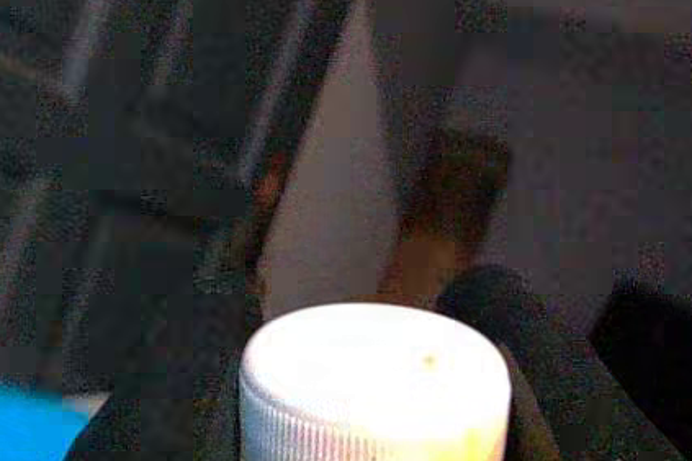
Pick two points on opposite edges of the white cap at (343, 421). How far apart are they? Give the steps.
True size ~ 2.5 cm
Edge pixels: (241, 421), (506, 421)
Size in the image = 506 - 241 = 265 px
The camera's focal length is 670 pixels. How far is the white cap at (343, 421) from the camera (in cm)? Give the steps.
Depth = focal length * true size / size in the image = 670 * 2.5 / 265 = 6.3 cm
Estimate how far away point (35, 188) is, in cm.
57.9
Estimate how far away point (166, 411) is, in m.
0.064
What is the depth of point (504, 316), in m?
0.077
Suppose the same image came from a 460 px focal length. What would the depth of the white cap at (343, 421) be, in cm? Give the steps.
Depth = focal length * true size / size in the image = 460 * 2.5 / 265 = 4.3 cm
